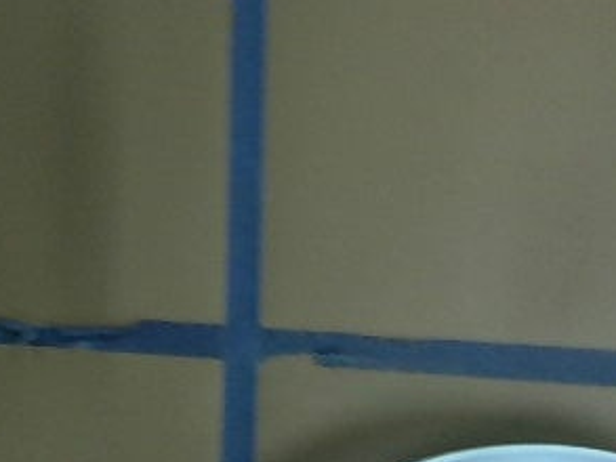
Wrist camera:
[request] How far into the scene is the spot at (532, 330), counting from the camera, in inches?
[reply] 11.0
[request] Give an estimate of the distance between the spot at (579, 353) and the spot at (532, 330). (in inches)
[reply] 0.6
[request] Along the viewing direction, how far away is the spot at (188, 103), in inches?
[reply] 10.7
